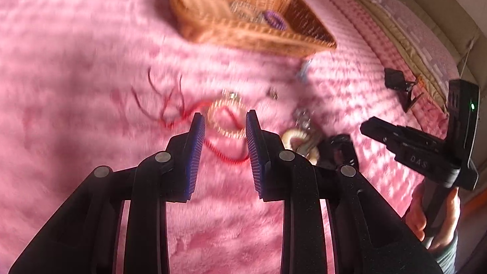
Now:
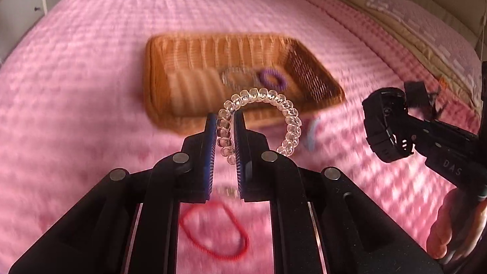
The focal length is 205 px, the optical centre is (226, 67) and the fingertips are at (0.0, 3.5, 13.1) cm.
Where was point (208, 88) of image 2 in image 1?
[218, 12]
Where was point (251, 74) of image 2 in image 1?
[256, 11]
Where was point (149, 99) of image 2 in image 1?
out of view
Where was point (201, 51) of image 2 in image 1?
out of view
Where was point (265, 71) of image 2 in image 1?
[268, 12]
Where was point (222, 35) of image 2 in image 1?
out of view
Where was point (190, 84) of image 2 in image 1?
[201, 6]
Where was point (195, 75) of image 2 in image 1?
[206, 1]
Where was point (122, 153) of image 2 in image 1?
[133, 47]
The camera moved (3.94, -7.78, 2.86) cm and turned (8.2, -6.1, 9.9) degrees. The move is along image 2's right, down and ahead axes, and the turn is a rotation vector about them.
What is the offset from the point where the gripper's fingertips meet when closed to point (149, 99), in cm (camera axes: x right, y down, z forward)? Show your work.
Same point in image 1: out of view, so can't triangulate
Depth by eye ≈ 21.5 cm
Right of the camera ≈ -8.5 cm
Down from the camera ≈ 3.6 cm
From the fingertips = (right, down, depth) - fingertips = (-8.5, 3.6, 21.5) - (0.0, 3.5, 13.1) = (-8.5, 0.1, 8.4) cm
Between the fingers? no
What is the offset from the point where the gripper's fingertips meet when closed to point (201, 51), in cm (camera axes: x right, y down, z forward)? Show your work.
Same point in image 1: out of view, so can't triangulate
Depth by eye ≈ 36.1 cm
Right of the camera = (x - centre x) × depth / focal length = (201 - 226) × 36.1 / 205 = -4.4 cm
Down from the camera = (y - centre y) × depth / focal length = (51 - 67) × 36.1 / 205 = -2.8 cm
From the fingertips = (right, down, depth) - fingertips = (-4.4, -2.8, 36.1) - (0.0, 3.5, 13.1) = (-4.4, -6.3, 23.0) cm
Between the fingers? no
